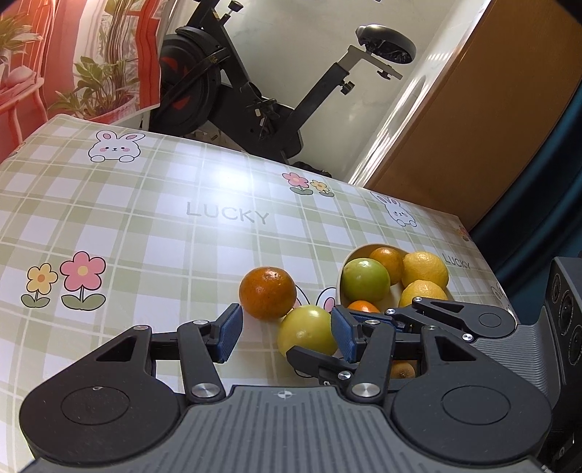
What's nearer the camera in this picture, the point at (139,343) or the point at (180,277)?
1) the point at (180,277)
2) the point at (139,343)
2

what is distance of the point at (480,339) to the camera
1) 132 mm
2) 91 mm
1

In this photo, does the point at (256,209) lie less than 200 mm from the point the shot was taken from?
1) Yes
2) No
2

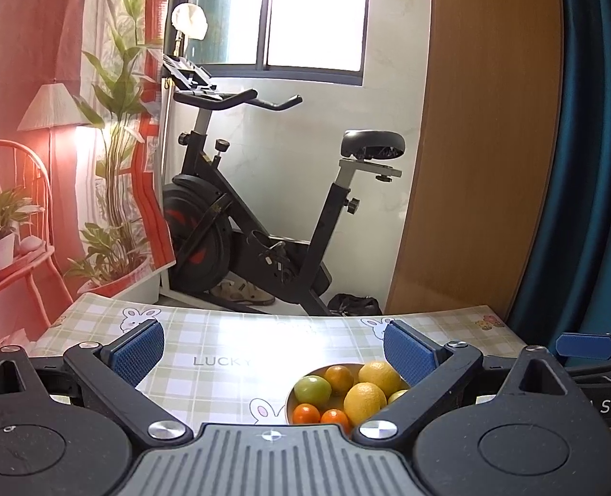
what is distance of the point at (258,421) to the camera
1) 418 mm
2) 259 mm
1

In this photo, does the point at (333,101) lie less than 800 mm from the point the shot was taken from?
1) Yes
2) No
2

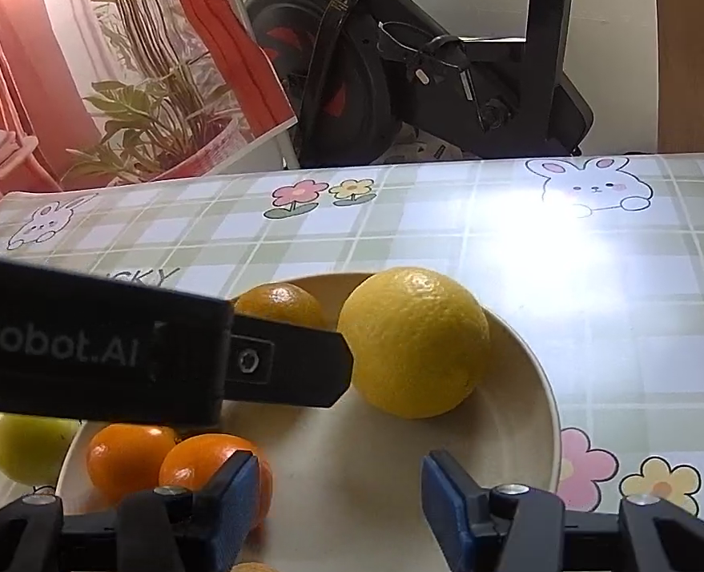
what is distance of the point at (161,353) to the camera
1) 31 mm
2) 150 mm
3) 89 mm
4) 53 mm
3

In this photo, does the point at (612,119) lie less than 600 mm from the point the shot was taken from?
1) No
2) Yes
1

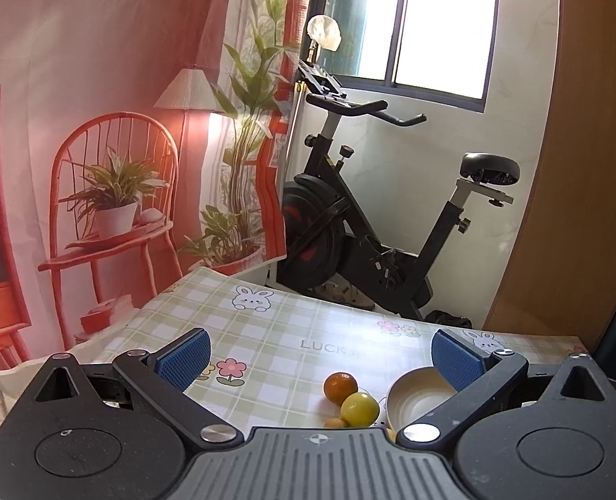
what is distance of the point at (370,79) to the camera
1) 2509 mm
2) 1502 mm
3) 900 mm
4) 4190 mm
2

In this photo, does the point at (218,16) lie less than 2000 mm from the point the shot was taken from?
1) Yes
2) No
1

